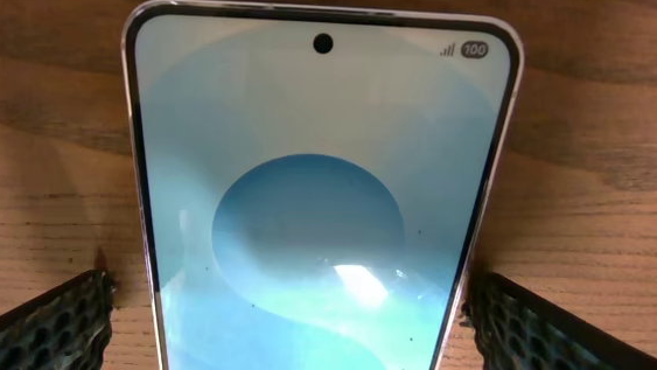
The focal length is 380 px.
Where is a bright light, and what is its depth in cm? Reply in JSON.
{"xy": [363, 286], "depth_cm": 8.6}
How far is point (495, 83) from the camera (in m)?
0.07
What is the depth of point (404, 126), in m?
0.07
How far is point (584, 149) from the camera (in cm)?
8.1
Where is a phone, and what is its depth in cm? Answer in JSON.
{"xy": [319, 113], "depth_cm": 7.1}
